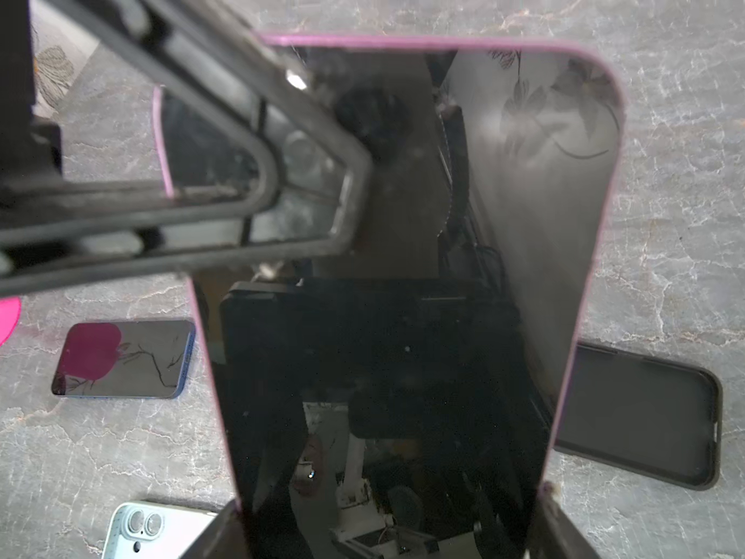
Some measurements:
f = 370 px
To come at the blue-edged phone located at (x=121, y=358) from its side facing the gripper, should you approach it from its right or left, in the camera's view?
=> right
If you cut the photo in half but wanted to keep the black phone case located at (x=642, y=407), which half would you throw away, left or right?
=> left
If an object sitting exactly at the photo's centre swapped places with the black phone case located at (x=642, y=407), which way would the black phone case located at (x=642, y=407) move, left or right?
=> left
